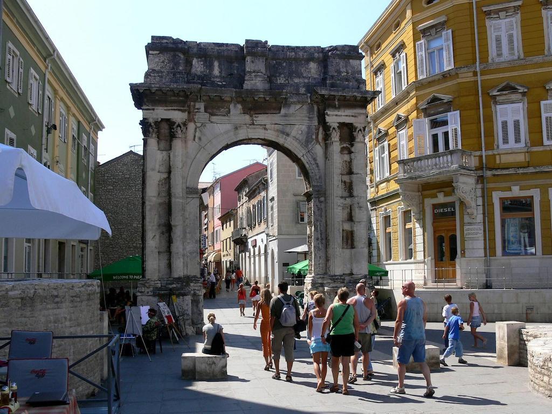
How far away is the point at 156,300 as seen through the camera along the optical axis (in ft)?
55.2

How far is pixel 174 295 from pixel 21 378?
1063 cm

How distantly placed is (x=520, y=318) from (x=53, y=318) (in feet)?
55.2

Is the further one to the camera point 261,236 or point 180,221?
point 261,236

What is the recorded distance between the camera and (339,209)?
18312 mm

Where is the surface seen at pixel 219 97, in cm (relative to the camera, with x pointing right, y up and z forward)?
(-177, 343, 1817)

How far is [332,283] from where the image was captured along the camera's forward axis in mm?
17984

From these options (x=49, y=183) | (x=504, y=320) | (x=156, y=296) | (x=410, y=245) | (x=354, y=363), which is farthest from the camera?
(x=410, y=245)

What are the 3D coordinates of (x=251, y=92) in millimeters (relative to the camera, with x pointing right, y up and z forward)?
(-769, 3593, 18141)

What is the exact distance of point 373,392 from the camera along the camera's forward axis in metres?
9.69

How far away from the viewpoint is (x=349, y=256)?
1833 cm

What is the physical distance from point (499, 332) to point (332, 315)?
4.91 metres

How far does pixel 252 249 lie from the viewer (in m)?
51.2

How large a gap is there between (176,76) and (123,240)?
19.6 meters

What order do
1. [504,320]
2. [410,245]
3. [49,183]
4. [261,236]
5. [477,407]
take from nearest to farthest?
1. [49,183]
2. [477,407]
3. [504,320]
4. [410,245]
5. [261,236]

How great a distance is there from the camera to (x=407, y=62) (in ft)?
85.7

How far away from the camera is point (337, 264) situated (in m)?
18.1

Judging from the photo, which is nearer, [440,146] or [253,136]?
[253,136]

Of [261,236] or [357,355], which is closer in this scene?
[357,355]

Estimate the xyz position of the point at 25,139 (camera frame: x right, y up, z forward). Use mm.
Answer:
(-9544, 2553, 22000)

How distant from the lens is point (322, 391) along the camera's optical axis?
381 inches

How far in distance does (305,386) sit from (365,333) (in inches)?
58.6

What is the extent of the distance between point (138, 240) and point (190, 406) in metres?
27.9
